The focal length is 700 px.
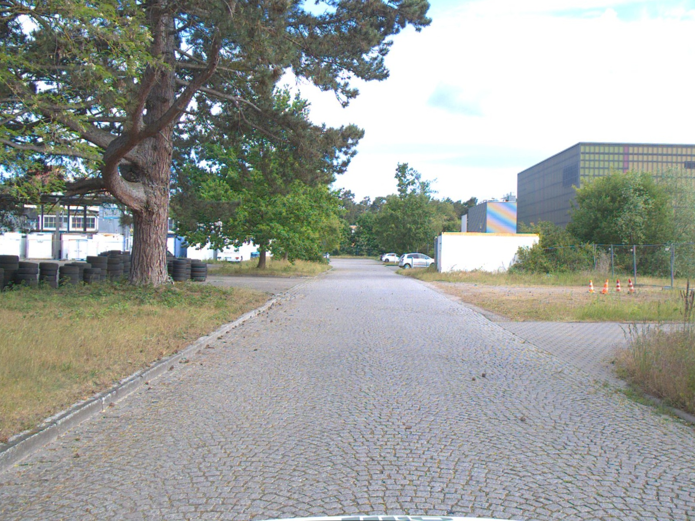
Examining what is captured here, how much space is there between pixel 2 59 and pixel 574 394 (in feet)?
24.1

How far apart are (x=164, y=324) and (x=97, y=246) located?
2796 inches

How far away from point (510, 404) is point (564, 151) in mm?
57838

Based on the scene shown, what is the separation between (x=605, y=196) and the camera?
43067 mm

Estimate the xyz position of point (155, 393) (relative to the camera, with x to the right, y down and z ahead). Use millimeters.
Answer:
(-2197, 1447, 8082)

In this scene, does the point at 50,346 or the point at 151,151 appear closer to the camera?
the point at 50,346

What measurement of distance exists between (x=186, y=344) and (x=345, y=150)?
1353 cm

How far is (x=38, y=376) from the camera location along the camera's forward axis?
286 inches

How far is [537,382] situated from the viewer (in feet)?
28.8

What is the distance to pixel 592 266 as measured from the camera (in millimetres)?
41580

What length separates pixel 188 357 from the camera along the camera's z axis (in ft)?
34.5

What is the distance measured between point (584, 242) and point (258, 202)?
20914mm

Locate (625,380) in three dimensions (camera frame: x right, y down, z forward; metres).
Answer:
(3.68, 1.51, 9.23)

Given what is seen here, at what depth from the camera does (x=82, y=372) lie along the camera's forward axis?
7.94 m

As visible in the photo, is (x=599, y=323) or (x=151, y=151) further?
(x=151, y=151)

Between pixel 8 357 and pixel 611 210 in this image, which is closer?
pixel 8 357

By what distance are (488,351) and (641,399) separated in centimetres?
349

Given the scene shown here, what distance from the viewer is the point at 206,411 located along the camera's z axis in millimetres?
7007

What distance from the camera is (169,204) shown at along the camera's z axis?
1926 cm

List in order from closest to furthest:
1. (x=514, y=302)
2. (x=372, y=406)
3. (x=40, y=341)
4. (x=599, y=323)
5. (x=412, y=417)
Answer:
(x=412, y=417)
(x=372, y=406)
(x=40, y=341)
(x=599, y=323)
(x=514, y=302)

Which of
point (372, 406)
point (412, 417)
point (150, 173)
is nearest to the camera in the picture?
point (412, 417)

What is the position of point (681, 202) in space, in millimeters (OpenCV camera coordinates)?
(21543, -3576, 44787)

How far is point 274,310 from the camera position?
19.8 m
